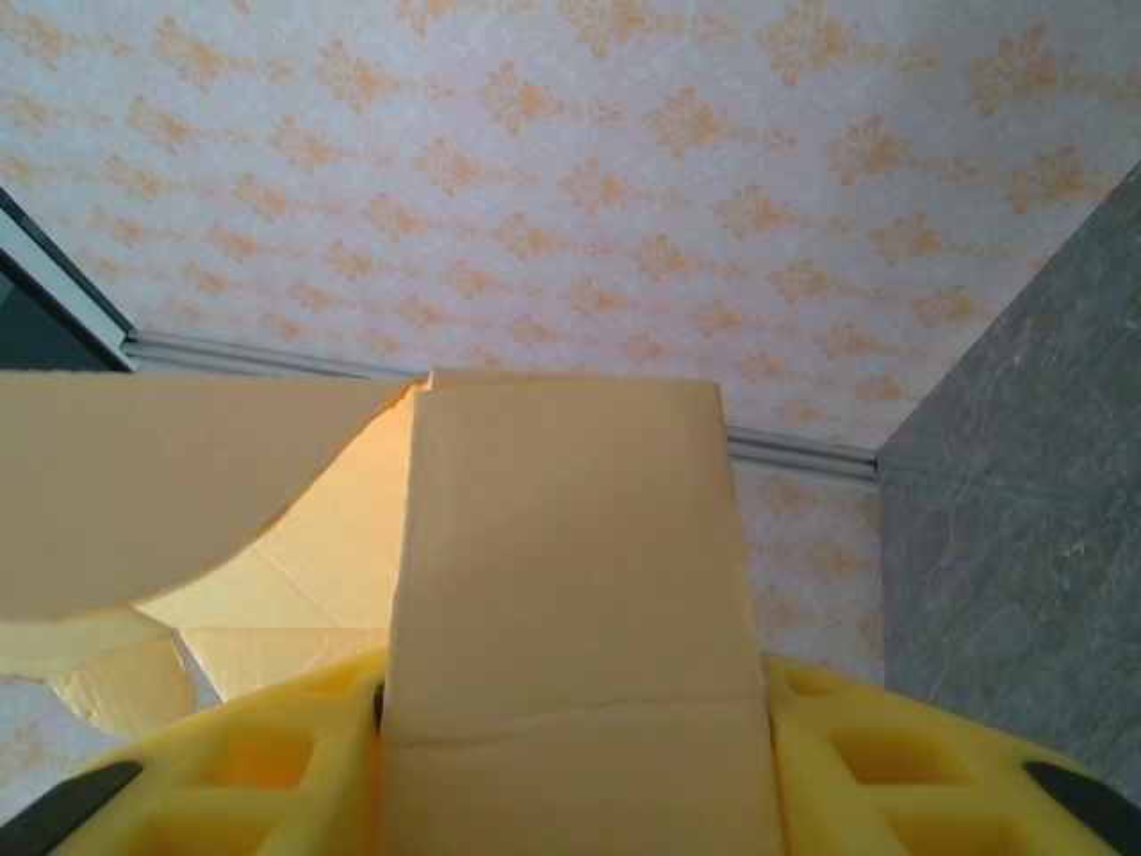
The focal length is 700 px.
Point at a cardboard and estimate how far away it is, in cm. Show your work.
Position in the image: (576, 687)
Endpoints: (394, 617), (751, 617)
Size in the image = 751 - 394 = 357 px
True size ≈ 3.9 cm
Depth = focal length × true size / size in the image = 700 × 3.9 / 357 = 7.6 cm
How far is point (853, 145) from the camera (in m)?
0.476
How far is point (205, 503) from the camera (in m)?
0.092
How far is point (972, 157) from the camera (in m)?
0.464
